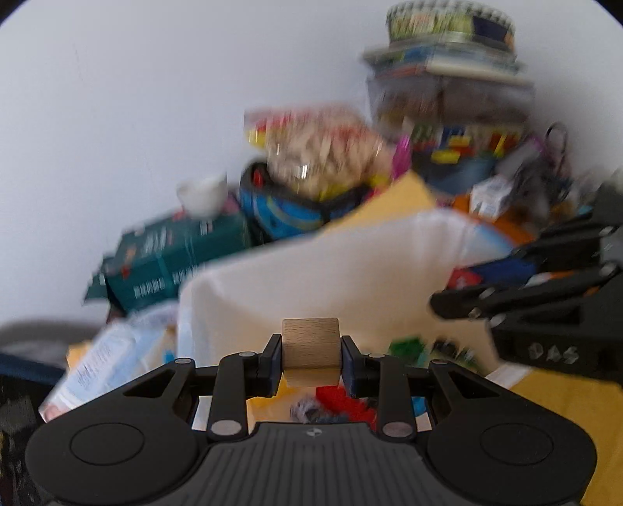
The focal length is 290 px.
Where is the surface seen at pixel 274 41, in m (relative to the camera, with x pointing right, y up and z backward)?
(-0.075, 0.486, -0.450)

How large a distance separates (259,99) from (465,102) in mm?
409

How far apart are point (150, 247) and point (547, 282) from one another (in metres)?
0.510

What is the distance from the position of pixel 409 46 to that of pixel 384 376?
522 mm

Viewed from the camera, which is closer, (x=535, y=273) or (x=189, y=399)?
(x=189, y=399)

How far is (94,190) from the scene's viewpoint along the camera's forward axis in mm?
470

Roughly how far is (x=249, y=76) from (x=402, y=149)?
34.4 cm

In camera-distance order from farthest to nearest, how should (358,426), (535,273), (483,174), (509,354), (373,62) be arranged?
(373,62)
(483,174)
(535,273)
(509,354)
(358,426)

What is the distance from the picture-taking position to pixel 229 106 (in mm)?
500

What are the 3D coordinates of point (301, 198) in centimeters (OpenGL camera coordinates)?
(-1.5, 12.6, -45.9)

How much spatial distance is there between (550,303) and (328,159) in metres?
0.425

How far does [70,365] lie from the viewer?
29.0cm

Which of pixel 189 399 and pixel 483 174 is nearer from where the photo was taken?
pixel 189 399

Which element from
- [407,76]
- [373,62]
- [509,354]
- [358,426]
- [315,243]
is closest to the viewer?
[358,426]

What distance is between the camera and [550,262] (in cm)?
12.3

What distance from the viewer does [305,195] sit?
0.464m

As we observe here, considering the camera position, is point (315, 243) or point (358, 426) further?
point (315, 243)

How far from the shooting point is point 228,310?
0.246m

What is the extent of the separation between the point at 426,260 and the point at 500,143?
0.374 meters

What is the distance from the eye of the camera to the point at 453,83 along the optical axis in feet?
1.227

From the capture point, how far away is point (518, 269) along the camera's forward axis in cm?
13.5

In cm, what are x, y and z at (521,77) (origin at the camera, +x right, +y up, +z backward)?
(37.4, 35.5, -31.8)

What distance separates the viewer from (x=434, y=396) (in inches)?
3.24
